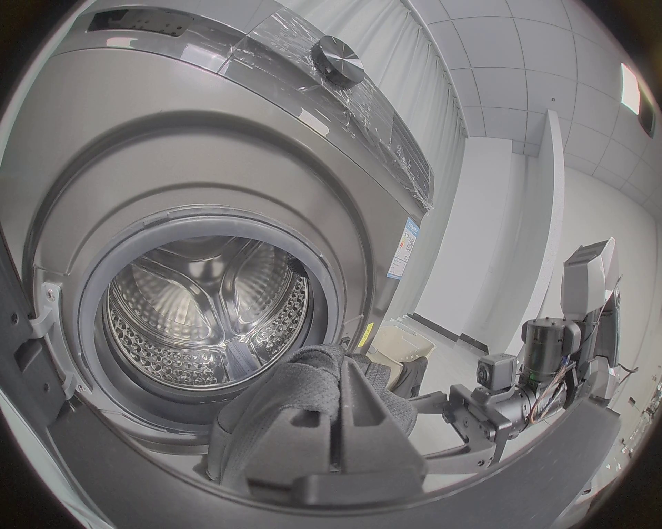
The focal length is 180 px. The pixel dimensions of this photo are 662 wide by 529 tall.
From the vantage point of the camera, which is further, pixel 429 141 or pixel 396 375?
pixel 429 141

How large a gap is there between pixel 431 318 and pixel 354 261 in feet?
7.899

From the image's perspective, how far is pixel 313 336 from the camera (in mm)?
286

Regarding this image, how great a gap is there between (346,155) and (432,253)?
2276 millimetres

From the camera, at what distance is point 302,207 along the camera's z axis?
174 mm

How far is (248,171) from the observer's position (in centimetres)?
13.0

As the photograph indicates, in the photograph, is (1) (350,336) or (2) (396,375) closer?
(1) (350,336)

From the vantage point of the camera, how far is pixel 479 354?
1664 millimetres

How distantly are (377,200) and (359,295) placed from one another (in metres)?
0.147

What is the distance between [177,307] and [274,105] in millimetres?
480

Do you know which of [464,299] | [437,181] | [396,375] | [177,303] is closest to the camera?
[177,303]

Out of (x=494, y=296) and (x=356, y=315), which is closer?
(x=356, y=315)

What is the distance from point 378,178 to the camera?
210mm

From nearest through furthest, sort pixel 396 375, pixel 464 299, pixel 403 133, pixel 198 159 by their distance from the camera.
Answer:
pixel 198 159 → pixel 403 133 → pixel 396 375 → pixel 464 299

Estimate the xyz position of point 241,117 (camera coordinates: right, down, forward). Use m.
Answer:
(-0.066, -0.110, 0.101)

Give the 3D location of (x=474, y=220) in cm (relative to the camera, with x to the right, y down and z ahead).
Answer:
(188.4, -57.8, 191.4)

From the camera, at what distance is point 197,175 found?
107 millimetres

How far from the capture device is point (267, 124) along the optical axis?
0.114 meters

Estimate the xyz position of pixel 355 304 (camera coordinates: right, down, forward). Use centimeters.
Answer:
(4.1, 6.6, 28.5)

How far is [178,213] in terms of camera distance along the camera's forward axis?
10.3 cm

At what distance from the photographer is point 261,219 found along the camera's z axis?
14.8 cm

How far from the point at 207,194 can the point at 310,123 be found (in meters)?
0.107

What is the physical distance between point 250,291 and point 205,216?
40.4cm
